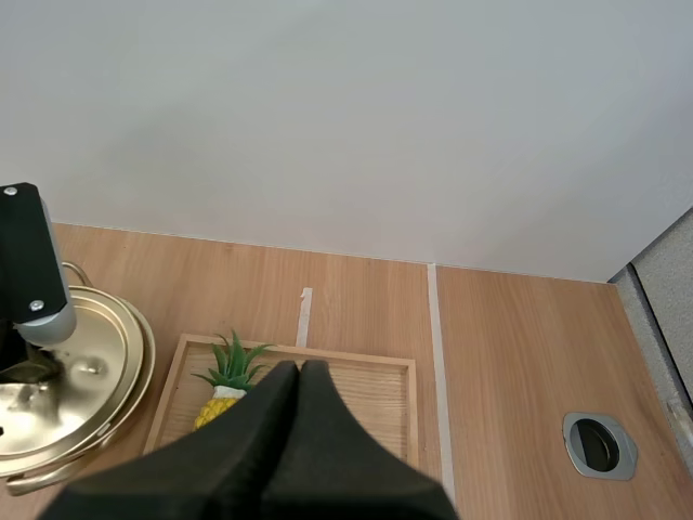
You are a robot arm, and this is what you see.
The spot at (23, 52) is 0.239 metres above the work surface.
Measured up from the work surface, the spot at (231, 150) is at 0.156 metres.
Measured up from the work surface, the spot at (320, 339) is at 0.000 metres.
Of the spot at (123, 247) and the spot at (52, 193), the spot at (123, 247) is lower.
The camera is 0.459 metres above the work surface.
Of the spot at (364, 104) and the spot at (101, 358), the spot at (101, 358) is lower.
